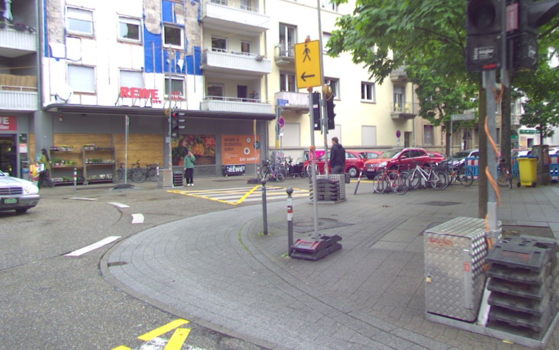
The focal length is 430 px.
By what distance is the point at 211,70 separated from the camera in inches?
1008

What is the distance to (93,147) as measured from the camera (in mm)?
21806

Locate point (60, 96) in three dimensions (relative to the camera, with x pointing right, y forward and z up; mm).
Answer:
(-10355, 20952, 3633)

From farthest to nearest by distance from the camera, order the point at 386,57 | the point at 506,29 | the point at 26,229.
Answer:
the point at 26,229, the point at 386,57, the point at 506,29

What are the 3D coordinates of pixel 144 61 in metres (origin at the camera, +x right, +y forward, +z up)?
(-7.31, 23.61, 6.00)

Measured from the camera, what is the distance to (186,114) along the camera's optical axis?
2299 cm

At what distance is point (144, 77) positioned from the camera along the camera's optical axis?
2366 centimetres

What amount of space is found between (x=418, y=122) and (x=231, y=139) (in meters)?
19.2

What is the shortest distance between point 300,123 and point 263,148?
3.64 meters

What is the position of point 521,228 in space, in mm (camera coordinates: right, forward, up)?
(4246, 7388, -904)

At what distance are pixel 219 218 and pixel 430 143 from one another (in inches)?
1301

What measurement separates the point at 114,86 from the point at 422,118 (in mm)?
22148

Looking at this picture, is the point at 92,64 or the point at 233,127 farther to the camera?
the point at 233,127

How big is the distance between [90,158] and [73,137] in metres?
1.29

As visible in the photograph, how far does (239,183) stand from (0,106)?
1124 centimetres

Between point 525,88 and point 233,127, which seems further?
point 233,127

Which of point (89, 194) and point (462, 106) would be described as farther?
point (462, 106)

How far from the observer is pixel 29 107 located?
2079 centimetres

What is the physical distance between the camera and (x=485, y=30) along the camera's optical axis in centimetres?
327

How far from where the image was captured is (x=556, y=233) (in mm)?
6758

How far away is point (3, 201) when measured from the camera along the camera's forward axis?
1130 cm

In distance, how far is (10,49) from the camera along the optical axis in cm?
2024

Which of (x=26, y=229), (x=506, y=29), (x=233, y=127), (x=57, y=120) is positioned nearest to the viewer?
(x=506, y=29)
